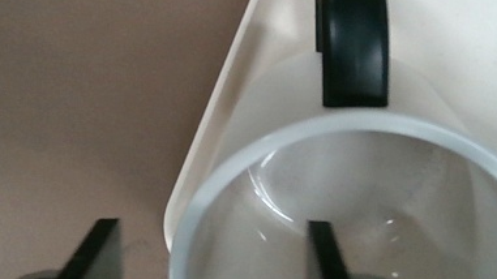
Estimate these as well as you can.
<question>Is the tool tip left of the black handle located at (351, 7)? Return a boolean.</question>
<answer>true</answer>
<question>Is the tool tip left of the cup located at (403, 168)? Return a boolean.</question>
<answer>true</answer>
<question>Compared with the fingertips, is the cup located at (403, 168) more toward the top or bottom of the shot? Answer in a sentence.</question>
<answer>The cup located at (403, 168) is nearer the top of the shot than the fingertips.</answer>
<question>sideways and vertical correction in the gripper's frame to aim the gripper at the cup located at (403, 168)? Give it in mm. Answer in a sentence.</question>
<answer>To line the gripper up with the cup located at (403, 168) in its own frame, it should move 73 millimeters to the right and 21 millimeters up.</answer>
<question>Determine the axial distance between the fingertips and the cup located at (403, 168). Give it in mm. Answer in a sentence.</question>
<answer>Along where the gripper points, the separation between its tips and the cup located at (403, 168) is 36 millimeters.</answer>
